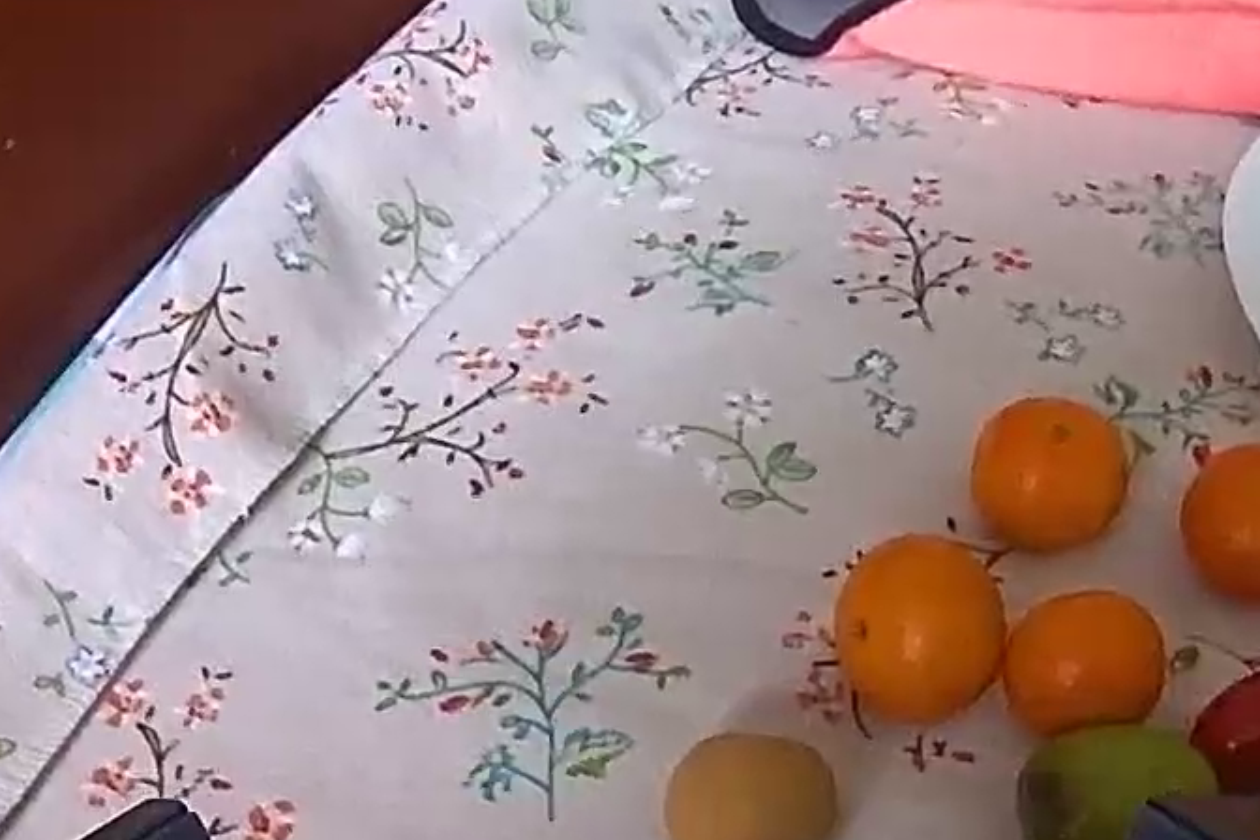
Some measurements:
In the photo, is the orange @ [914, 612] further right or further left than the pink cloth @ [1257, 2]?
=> Left.
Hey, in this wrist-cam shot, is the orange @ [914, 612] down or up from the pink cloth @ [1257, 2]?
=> Down.
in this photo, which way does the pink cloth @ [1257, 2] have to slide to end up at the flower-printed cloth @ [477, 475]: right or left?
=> Left.
